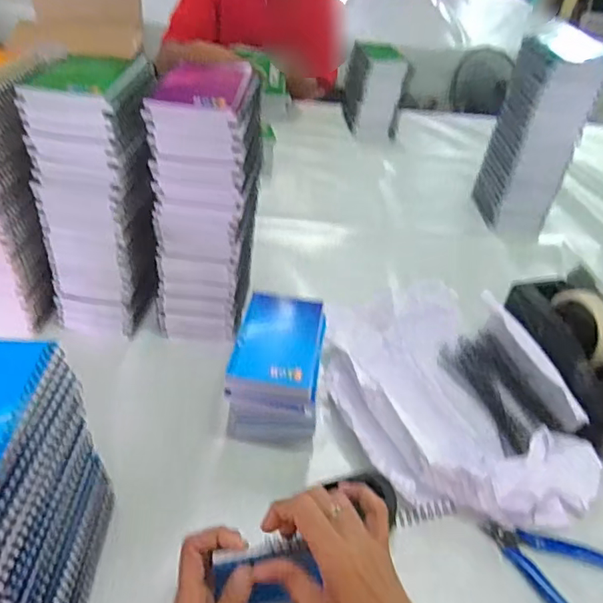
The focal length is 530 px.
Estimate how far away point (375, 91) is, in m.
1.127
